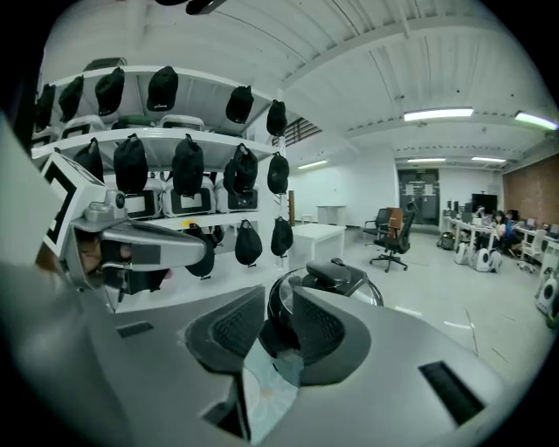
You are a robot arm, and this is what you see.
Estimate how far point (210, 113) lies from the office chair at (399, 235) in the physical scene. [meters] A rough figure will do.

2.86

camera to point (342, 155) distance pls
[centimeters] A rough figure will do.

399

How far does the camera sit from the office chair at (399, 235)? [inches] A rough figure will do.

65

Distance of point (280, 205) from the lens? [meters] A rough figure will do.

0.88

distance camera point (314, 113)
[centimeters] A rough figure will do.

197

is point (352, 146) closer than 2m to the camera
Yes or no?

no

